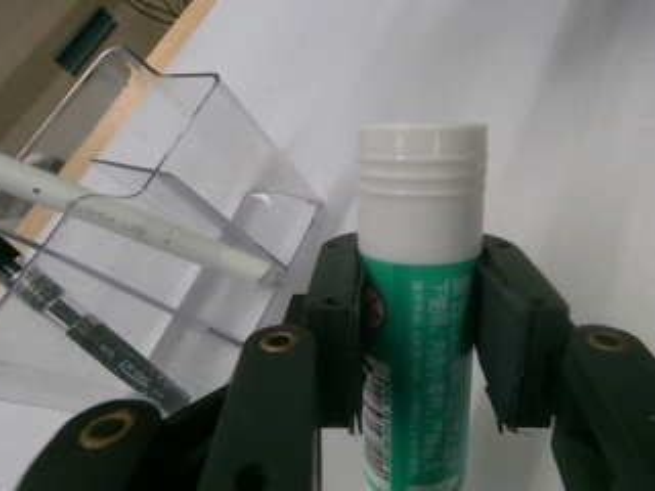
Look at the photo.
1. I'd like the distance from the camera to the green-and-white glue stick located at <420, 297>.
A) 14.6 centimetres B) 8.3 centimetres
B
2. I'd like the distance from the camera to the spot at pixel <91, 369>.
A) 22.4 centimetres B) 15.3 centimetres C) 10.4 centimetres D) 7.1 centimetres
B
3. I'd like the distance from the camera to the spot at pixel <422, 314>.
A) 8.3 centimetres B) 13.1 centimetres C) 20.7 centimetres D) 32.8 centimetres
A
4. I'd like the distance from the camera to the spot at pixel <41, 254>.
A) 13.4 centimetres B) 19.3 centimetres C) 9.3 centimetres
A
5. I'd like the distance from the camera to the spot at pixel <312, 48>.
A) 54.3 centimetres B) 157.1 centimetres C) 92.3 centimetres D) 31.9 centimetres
D
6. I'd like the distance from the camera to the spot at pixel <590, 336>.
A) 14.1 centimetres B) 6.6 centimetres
B
